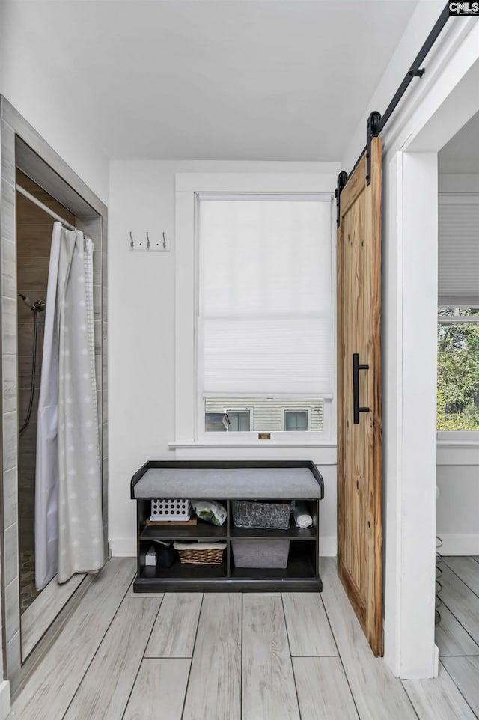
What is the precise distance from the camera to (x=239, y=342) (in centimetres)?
306

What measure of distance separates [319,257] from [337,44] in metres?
1.31

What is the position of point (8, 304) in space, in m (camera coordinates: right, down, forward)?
(-0.84, -0.20, 1.71)

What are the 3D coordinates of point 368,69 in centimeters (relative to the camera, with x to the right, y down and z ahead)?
(57, -127, 206)

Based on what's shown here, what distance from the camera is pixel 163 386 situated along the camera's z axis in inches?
120

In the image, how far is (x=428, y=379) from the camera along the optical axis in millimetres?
1827

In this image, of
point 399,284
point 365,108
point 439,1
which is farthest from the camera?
point 365,108

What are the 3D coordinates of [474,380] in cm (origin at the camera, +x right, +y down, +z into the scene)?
(156, 14, 312)

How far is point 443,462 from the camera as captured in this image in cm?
307

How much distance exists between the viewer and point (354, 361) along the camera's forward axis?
2.16 m

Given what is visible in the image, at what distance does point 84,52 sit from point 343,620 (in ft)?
9.20

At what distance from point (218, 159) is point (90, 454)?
1964mm

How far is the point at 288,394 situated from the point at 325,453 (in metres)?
0.44

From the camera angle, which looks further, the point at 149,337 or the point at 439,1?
the point at 149,337

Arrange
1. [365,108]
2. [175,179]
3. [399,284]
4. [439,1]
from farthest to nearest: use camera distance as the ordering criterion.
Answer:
[175,179] > [365,108] > [399,284] > [439,1]

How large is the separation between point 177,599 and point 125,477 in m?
0.84

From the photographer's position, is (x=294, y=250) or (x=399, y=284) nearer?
(x=399, y=284)

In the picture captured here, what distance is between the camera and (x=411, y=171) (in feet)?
5.94

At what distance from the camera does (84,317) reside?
253 cm

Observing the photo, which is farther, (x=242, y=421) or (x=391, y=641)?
(x=242, y=421)

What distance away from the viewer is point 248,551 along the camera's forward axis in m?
2.70

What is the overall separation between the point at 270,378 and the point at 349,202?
1.17 metres

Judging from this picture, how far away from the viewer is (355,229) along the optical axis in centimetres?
240
